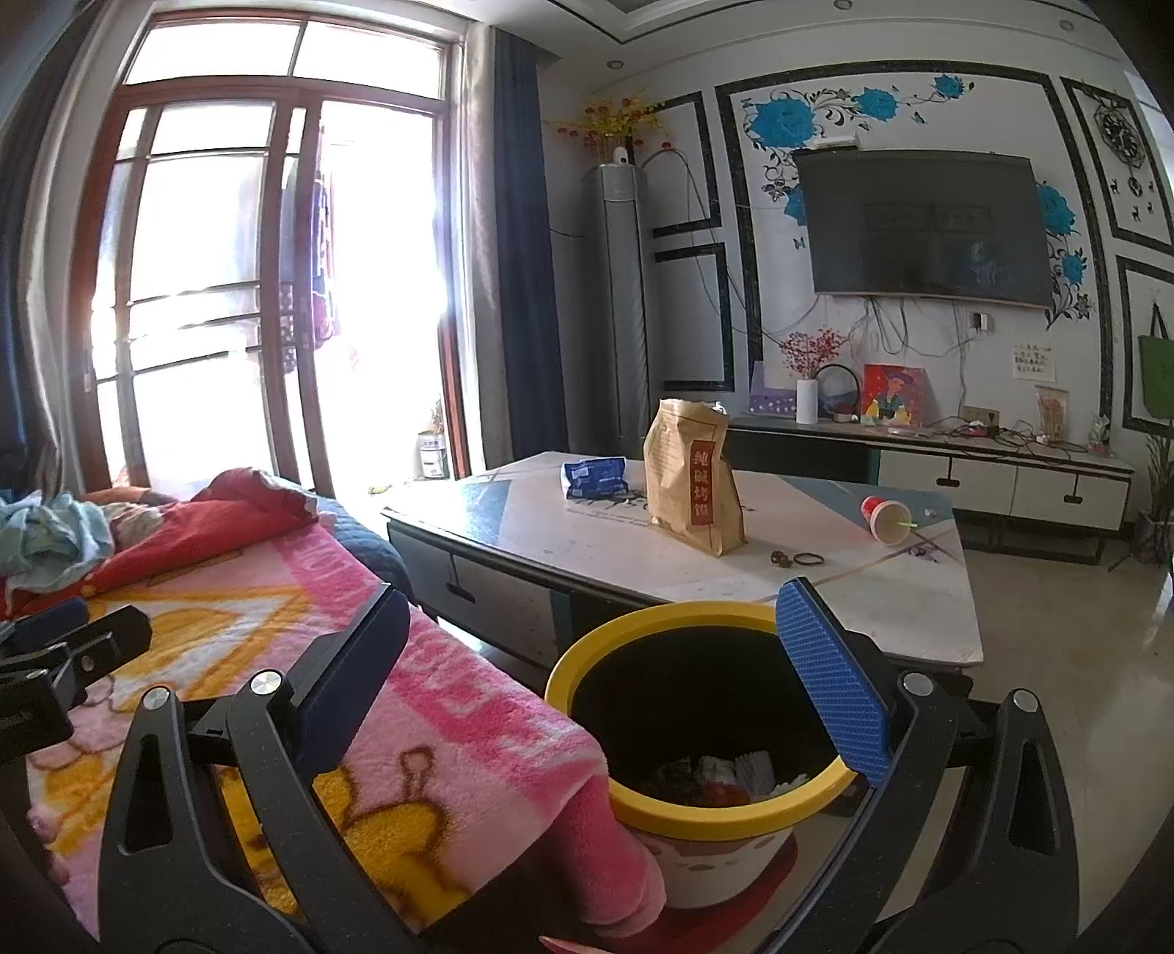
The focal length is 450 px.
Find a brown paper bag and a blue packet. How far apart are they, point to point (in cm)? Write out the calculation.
Brown paper bag: at (695, 505), depth ≈ 73.9 cm
Blue packet: at (596, 478), depth ≈ 110.1 cm
Gap across the image ≈ 16.0 cm
Depth gap = 110.1 - 73.9 = 36.2 cm
Total distance = √(gap across the image² + depth gap²) = √(16.0² + 36.2²) = 39.6 cm
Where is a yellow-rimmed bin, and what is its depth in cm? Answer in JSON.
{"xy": [666, 684], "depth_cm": 43.5}
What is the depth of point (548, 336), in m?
2.111
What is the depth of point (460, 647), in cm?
31.8
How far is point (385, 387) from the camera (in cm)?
249.8
